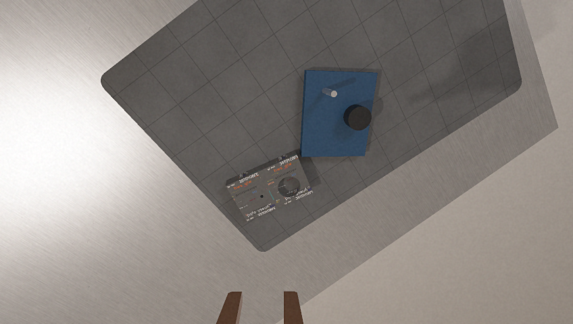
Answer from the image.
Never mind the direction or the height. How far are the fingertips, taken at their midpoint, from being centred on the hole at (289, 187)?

~5.9 cm

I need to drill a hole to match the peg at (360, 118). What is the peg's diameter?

~2.8 cm

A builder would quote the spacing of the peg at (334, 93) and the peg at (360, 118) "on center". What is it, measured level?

~5.0 cm

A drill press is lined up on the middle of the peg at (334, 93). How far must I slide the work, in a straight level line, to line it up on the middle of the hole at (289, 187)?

~12.7 cm

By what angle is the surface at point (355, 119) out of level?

~0 degrees

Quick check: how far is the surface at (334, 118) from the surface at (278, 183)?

~10.6 cm

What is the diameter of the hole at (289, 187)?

~3.0 cm

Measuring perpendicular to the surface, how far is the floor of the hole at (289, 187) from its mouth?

~1.0 cm

